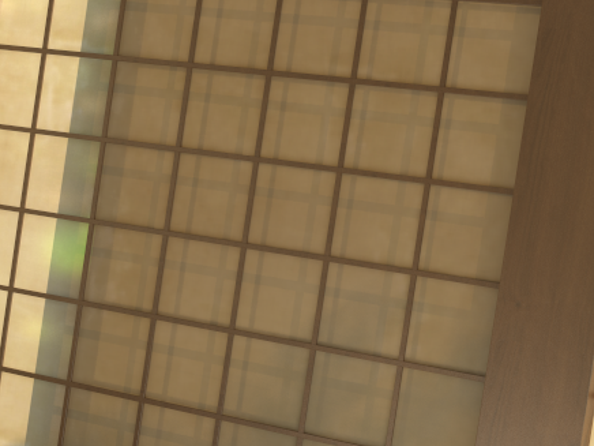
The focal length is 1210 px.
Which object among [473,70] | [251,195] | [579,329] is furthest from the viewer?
[251,195]

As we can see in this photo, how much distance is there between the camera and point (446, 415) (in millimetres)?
3240

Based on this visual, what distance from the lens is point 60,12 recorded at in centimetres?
373

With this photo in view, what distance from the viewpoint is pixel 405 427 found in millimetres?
3279

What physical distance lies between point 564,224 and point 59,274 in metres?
1.55

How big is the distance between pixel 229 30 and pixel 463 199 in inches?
33.8

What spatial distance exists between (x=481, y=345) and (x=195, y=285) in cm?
86

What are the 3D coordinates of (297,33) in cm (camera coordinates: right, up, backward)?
(0, 54, -345)

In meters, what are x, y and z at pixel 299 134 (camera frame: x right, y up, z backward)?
(0.01, 0.25, -3.43)

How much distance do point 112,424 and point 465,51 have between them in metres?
1.50

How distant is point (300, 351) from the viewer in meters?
3.40

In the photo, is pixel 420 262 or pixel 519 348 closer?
pixel 519 348

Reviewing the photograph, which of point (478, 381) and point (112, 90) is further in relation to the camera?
point (112, 90)

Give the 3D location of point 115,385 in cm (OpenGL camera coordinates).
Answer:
(-55, -49, -360)

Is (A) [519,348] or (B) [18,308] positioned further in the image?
(B) [18,308]

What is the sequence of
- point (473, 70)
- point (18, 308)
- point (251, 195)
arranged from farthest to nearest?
point (18, 308) → point (251, 195) → point (473, 70)

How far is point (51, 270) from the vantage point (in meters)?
3.70

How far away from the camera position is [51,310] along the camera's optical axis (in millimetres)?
3697

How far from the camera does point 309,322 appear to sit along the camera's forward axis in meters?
3.39

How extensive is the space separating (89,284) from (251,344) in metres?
0.56

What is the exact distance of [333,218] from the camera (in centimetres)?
338

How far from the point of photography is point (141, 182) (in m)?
3.61

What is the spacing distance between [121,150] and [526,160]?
4.05 feet
